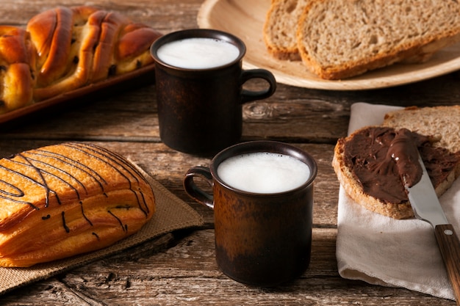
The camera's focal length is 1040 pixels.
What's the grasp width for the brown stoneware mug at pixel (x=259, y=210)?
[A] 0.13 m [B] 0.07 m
[B] 0.07 m

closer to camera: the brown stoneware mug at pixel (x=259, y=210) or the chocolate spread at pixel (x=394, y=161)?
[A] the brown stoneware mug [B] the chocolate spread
[A] the brown stoneware mug

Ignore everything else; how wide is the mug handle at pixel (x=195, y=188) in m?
0.02 m.

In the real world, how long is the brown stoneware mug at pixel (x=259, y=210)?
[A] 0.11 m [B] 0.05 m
[A] 0.11 m

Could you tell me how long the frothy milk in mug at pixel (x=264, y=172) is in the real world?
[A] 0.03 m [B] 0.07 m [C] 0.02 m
[B] 0.07 m

